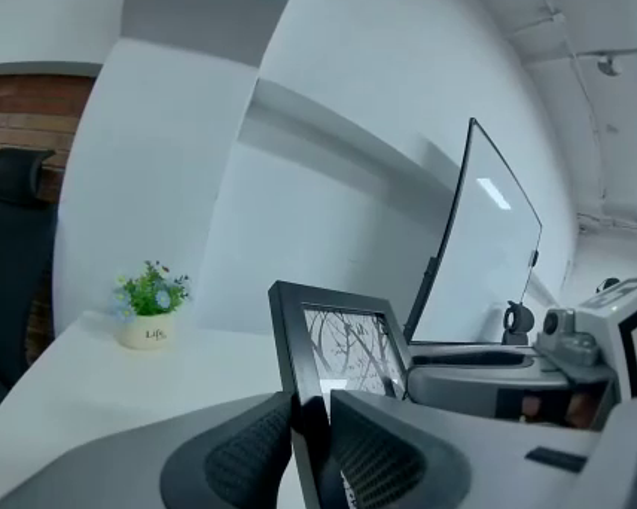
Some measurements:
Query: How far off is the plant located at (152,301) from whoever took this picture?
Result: Approximately 36.9 cm.
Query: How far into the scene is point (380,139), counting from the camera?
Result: Approximately 73.5 cm.
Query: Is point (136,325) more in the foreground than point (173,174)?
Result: Yes.
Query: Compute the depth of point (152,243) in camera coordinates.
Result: Approximately 47.5 cm.
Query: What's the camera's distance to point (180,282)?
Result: Approximately 44.2 cm.
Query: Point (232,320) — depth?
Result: Approximately 76.5 cm.
